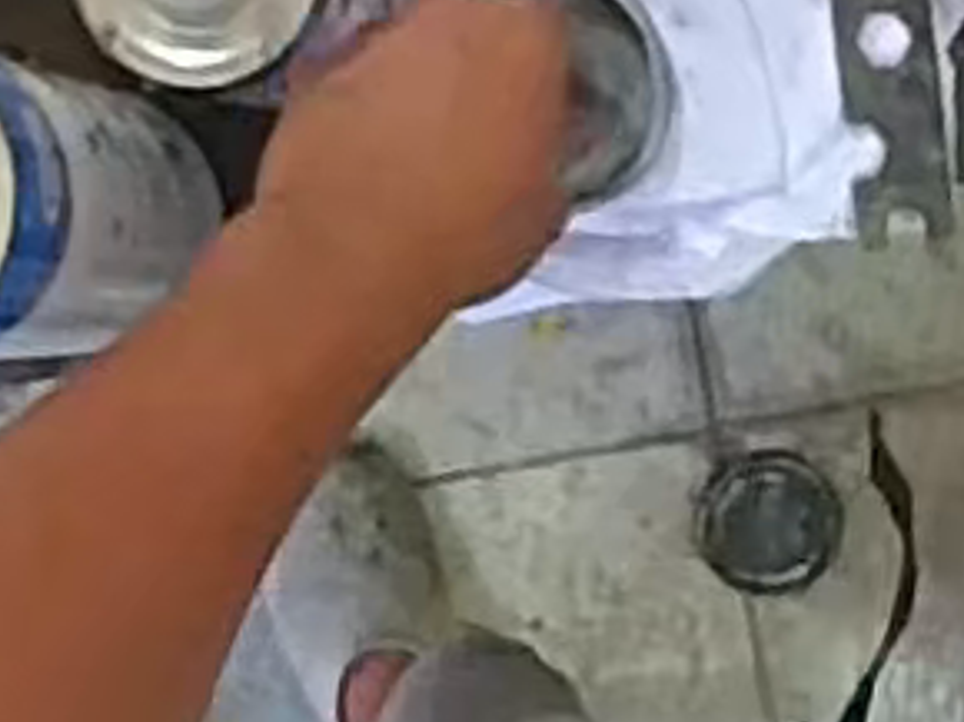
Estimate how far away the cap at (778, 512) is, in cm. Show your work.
Opposite edges: (770, 444), (770, 599)
Actual size ≈ 10.3 cm
Size in the image = 599 − 444 = 155 px
Focal length ≈ 2160 px
Depth = focal length × actual size / size in the image = 2160 × 10.3 / 155 = 143.5 cm
